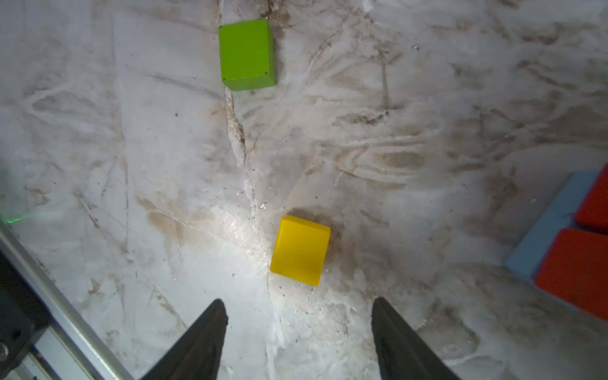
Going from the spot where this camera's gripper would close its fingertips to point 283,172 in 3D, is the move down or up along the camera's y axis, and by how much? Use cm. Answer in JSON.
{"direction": "up", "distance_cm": 6.0}

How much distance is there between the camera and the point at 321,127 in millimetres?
132

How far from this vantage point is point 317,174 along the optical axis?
0.134 meters

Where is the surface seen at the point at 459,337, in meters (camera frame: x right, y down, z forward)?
(0.095, 0.082, 0.126)

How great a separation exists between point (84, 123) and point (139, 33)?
73 mm

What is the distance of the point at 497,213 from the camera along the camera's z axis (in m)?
0.121

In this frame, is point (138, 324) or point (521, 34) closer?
point (521, 34)

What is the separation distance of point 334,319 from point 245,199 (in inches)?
3.59

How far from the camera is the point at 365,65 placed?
0.128 m

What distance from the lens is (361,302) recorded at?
0.133 meters

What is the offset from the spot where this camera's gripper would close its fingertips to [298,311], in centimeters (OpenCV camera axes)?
(0.1, 2.5, 4.4)

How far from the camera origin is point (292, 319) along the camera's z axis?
0.456ft

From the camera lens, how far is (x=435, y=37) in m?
0.122

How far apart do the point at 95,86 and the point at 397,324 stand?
0.747 feet

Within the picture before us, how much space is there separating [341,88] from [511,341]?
17.0 cm

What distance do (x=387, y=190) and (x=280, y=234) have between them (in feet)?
0.224

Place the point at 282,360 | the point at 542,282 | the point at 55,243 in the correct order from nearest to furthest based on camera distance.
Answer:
the point at 542,282 → the point at 282,360 → the point at 55,243

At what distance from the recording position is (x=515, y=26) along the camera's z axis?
11.6 cm

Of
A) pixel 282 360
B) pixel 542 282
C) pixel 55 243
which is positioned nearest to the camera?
pixel 542 282

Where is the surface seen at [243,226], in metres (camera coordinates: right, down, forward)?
(-0.037, 0.024, 0.141)

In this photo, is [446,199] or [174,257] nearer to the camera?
[446,199]

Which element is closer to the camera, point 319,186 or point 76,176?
point 319,186

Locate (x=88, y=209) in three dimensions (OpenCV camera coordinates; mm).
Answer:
(-156, 15, 157)

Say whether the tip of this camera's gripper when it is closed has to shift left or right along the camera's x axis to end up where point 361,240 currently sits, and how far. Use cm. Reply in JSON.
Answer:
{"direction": "right", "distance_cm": 3.9}

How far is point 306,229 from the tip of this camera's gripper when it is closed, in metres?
0.039

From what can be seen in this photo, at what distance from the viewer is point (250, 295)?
0.466 feet

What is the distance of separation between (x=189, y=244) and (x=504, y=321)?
0.199 m
